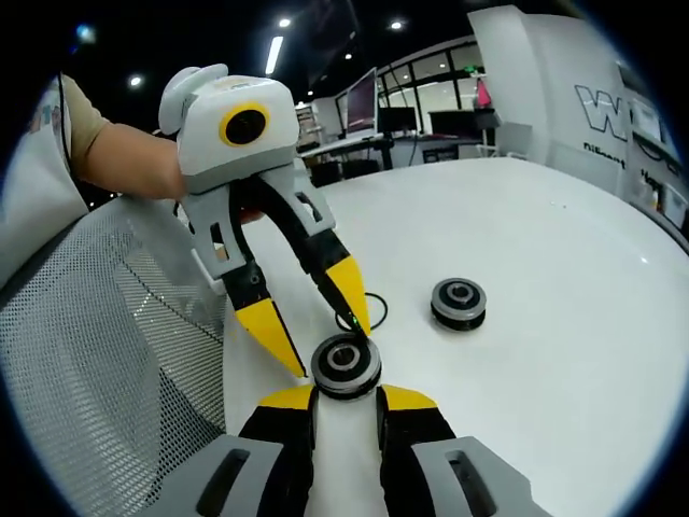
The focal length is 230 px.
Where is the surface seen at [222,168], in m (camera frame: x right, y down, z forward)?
(-0.070, -0.058, 0.103)

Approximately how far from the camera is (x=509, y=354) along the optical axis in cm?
11.9

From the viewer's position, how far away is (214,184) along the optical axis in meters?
0.113

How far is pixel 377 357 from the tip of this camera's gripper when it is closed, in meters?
0.018

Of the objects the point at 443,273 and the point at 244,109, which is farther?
the point at 443,273

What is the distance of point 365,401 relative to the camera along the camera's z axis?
0.121 m

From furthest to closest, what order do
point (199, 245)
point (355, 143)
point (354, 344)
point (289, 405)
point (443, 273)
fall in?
point (355, 143), point (443, 273), point (354, 344), point (199, 245), point (289, 405)

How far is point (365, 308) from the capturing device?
0.134 meters

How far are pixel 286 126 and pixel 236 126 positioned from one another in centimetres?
3.1

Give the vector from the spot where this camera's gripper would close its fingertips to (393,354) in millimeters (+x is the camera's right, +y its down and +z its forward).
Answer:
(27, -6, 19)

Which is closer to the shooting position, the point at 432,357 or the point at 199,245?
the point at 199,245

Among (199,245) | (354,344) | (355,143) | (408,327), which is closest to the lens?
(199,245)

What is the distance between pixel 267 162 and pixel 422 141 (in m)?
2.019

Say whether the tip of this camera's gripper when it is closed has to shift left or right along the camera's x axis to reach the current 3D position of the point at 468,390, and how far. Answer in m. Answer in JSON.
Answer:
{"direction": "right", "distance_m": 0.069}

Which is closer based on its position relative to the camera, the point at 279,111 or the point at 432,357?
the point at 279,111

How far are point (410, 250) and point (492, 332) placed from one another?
13.2 cm

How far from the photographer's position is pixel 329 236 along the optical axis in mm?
137

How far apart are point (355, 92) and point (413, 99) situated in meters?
3.396

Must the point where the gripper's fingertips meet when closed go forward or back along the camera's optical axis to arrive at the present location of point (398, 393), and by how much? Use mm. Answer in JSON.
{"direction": "back", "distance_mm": 36}

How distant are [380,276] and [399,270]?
2.0 centimetres

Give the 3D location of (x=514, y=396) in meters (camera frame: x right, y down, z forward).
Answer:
(0.101, 0.076, 0.095)

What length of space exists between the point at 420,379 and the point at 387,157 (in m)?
0.816

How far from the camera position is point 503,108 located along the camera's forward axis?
1.375m

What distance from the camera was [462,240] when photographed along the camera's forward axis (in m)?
0.243

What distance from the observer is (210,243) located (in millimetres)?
111

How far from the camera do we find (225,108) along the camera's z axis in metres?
0.079

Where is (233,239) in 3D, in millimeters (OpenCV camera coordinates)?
(-64, -18, 116)
